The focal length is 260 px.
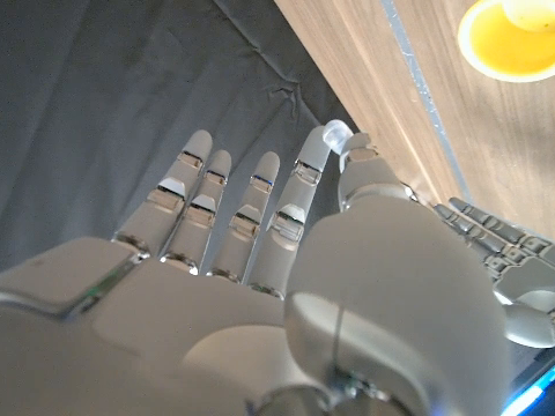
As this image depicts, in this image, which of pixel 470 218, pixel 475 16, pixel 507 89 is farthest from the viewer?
pixel 470 218

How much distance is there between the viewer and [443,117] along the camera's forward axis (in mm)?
468

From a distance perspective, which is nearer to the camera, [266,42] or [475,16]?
[475,16]

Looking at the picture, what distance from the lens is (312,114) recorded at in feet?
2.215

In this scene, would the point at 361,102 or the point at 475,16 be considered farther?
the point at 361,102

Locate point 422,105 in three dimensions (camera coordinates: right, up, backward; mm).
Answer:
(248, 163, -480)

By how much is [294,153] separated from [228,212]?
0.753ft

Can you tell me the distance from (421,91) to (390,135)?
0.695 feet

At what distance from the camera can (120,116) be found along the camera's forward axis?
50.2 centimetres

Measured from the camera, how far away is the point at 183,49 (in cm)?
50.2

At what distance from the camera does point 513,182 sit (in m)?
0.482

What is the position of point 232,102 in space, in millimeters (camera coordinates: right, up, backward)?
(-104, 221, -581)

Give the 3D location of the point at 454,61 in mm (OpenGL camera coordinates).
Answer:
(225, 173, -362)

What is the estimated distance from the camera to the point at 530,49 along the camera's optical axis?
0.866 ft

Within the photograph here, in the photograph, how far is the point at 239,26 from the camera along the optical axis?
20.80 inches

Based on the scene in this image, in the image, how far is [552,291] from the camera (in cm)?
33.2

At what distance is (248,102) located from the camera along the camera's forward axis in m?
0.595

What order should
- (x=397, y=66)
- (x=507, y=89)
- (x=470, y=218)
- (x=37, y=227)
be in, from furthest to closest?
(x=37, y=227) → (x=397, y=66) → (x=470, y=218) → (x=507, y=89)

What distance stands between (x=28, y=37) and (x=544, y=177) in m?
0.844

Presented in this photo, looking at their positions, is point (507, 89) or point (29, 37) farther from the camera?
point (29, 37)

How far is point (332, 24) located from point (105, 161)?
20.00 inches

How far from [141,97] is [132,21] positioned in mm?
119
